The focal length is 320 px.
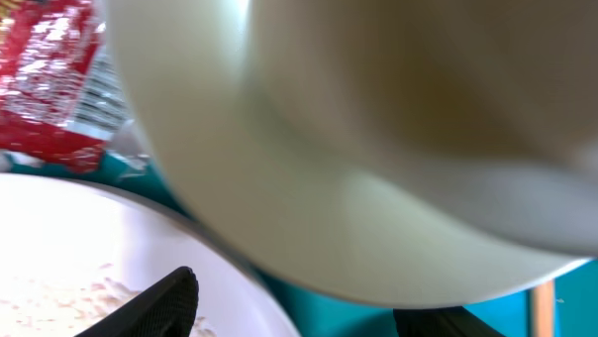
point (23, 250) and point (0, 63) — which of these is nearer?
point (0, 63)

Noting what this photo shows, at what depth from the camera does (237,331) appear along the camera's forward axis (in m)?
0.125

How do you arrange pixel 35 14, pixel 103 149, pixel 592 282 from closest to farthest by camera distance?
pixel 35 14 < pixel 103 149 < pixel 592 282

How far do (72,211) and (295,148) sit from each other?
79 millimetres

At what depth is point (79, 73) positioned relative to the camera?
8.9 cm

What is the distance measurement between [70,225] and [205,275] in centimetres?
5.0

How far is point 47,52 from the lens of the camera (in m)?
0.085

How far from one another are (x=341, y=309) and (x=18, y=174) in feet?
0.397

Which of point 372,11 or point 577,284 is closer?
point 372,11

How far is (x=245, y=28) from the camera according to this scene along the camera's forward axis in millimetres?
99

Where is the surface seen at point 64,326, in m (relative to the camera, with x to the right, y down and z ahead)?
(-0.087, 0.059, 0.117)

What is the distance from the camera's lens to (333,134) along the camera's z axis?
0.108m

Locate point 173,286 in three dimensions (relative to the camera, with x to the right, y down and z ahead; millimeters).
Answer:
(-31, 29, 79)

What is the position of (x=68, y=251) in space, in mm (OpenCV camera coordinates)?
(-82, 30, 113)

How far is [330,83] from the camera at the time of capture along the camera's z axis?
0.104m

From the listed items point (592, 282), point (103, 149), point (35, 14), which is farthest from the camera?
point (592, 282)

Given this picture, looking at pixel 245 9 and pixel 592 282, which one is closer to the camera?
pixel 245 9

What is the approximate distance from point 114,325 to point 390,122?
9.3 cm

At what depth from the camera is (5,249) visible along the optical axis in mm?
112

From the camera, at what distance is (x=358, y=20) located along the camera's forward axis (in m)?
0.099

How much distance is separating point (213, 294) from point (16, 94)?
0.088 metres

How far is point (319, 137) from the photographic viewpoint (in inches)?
4.28

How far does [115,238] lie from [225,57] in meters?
0.074
